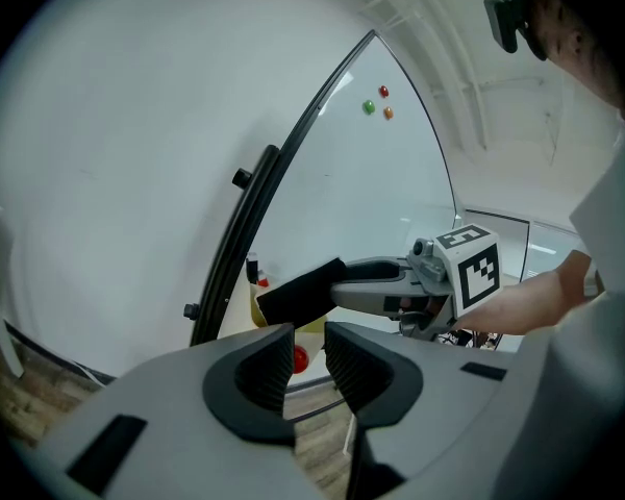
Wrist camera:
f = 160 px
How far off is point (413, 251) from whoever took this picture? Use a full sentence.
Point (413, 251) appears at a camera distance of 0.182 metres.
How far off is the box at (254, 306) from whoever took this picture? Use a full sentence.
The box at (254, 306) appears at a camera distance of 0.152 metres.
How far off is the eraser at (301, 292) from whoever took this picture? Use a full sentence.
The eraser at (301, 292) appears at a camera distance of 0.161 metres.
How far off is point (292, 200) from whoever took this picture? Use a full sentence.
Point (292, 200) appears at a camera distance of 0.226 metres.
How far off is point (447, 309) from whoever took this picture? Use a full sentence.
Point (447, 309) appears at a camera distance of 0.120 metres.
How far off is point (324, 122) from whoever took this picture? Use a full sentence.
Point (324, 122) appears at a camera distance of 0.219 metres.
